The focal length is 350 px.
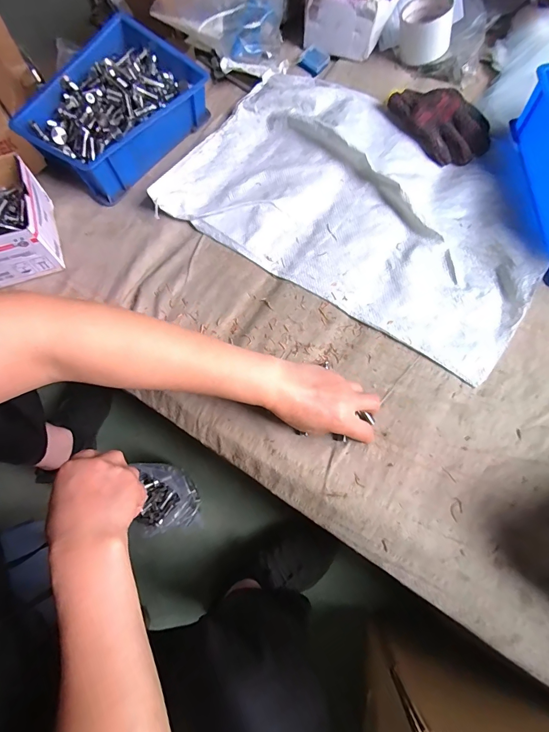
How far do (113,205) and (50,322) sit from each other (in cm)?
40.0

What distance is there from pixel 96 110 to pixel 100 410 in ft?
1.678

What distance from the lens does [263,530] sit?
647 millimetres

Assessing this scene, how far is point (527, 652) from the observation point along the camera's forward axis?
34.4 cm

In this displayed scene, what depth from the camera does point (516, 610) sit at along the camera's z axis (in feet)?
1.141

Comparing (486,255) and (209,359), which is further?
(486,255)

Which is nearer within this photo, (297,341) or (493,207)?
(297,341)

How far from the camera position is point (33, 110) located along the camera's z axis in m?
0.542

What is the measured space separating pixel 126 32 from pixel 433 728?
957 mm

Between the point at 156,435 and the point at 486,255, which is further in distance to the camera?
the point at 156,435

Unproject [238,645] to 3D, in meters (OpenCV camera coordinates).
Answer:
(-0.028, 0.219, 0.277)

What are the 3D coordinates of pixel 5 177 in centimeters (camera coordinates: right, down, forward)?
(-38.5, -27.0, 50.7)

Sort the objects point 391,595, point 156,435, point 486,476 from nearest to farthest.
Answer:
point 486,476 < point 391,595 < point 156,435

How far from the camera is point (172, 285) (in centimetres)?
49.8

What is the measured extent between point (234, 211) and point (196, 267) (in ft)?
0.353

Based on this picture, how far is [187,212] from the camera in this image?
1.760 ft

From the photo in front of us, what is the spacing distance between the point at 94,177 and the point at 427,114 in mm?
505

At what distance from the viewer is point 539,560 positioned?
36.4cm

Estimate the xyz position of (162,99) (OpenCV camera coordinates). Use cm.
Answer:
(-17.2, -41.0, 54.5)

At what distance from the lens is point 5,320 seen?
0.725 ft

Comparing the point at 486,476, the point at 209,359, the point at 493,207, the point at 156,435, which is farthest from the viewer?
the point at 156,435

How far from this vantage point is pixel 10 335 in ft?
0.723

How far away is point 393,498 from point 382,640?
333 millimetres
